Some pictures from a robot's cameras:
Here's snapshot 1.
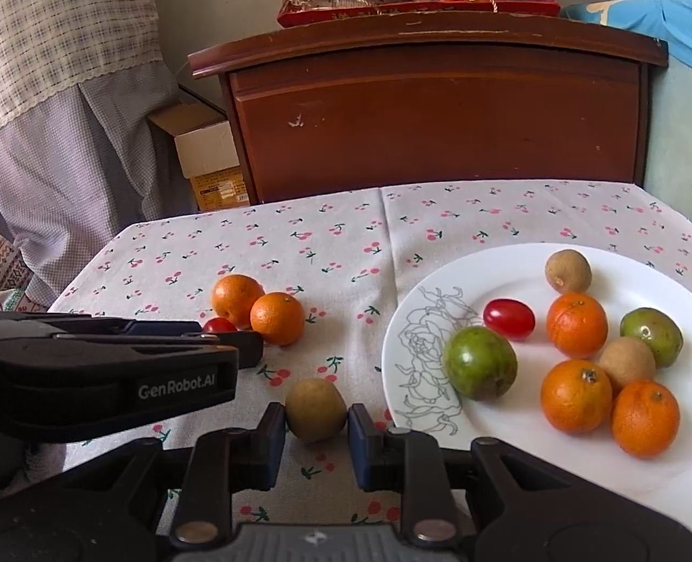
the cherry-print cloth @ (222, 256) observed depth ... 0.32 m
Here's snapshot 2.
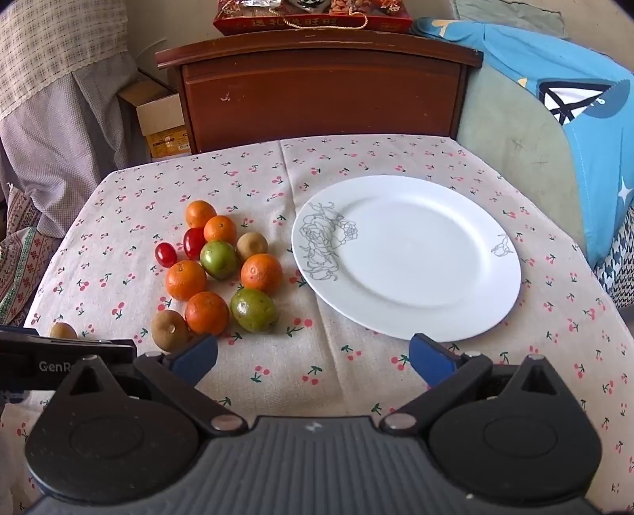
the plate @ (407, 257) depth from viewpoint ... 0.24 m
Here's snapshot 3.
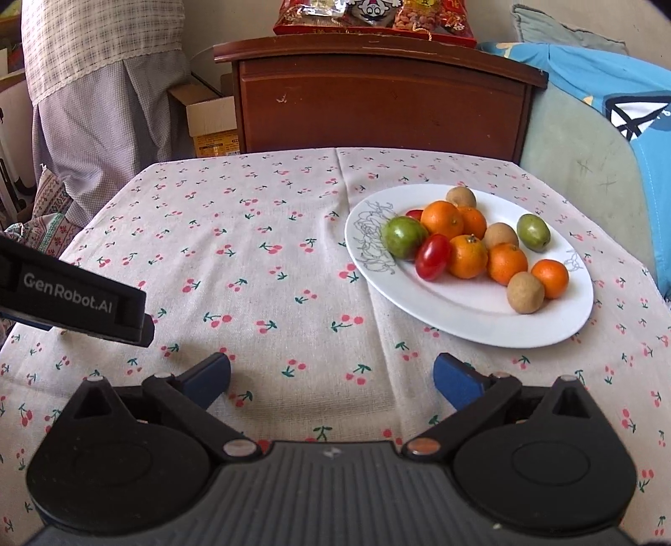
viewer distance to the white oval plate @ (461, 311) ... 0.17 m
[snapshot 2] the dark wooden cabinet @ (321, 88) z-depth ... 0.38 m
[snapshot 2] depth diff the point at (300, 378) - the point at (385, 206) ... -0.11 m
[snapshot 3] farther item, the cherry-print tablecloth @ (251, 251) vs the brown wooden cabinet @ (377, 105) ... the brown wooden cabinet
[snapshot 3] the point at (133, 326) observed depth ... 0.10 m
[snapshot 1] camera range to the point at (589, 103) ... 0.33 m
